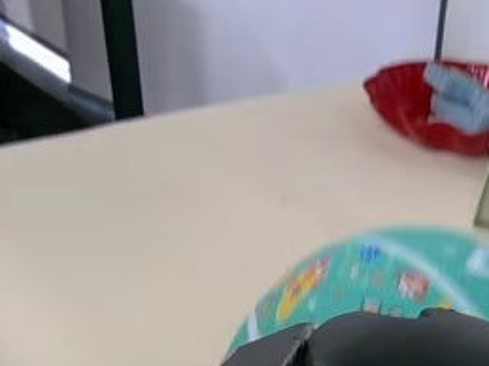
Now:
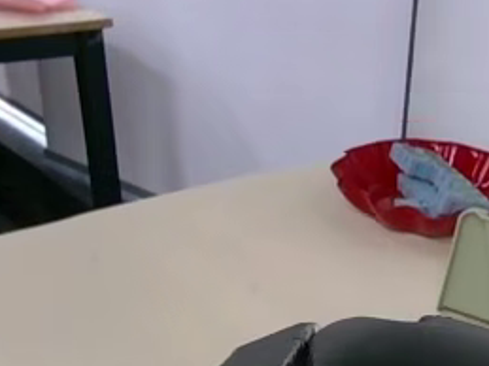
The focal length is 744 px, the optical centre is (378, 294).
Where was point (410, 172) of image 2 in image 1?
[445, 92]
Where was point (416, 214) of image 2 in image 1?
[451, 131]
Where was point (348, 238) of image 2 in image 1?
[379, 155]
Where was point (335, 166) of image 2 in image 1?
[367, 84]
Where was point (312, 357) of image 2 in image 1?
on the gripper
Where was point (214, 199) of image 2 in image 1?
[241, 115]
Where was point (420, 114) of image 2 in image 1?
[454, 38]
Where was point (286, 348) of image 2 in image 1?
on the gripper
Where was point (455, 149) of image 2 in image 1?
out of view
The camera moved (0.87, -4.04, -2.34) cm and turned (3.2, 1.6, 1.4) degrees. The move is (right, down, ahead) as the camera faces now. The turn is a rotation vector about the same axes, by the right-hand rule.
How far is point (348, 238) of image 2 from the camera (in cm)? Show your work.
Same point in image 1: (379, 155)
Lens distortion: small
Without the rotation = (379, 155) rotated by (-3.2, -1.6, -1.4) degrees = (355, 198)
Shift in y = 198 - 238 = -40 px
Pixels from centre = 198 - 294 = -96 px
Depth = (focal length * move down - pixels from centre * move ahead) / shift = (744 * (-4.04) - (-96) * (-2.34)) / (-40) = (-3005.76 - 224.64) / (-40) = -3230.4 / (-40) = 80.8 cm
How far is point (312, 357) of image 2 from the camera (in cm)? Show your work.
Same point in image 1: it moves with the camera, so can't triangulate
Estimated depth: about 8.5 cm
